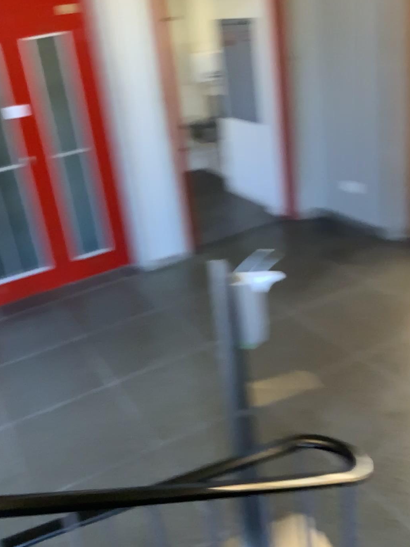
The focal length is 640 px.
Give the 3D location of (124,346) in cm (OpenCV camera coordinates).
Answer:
(-54, 49, 426)

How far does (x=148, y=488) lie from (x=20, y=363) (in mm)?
2881

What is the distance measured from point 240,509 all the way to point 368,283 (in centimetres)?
236

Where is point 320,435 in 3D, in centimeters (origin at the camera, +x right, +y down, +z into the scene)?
(55, 78, 310)

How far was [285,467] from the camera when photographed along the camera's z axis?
273cm

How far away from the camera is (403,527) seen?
8.76 ft

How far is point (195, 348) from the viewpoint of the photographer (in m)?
4.11

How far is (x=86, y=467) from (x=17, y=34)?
10.2ft

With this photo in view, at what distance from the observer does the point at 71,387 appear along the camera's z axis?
12.8 feet

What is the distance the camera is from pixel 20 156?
4714 millimetres

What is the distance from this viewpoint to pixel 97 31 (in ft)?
15.2

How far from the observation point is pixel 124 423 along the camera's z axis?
3.52 m

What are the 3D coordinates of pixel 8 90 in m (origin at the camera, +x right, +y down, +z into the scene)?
(-1.45, -1.35, 4.62)

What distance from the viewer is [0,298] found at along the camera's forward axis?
4893 millimetres

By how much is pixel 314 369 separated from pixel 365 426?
1.79ft

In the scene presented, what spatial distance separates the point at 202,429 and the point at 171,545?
2.56ft

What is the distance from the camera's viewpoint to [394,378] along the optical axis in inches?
141
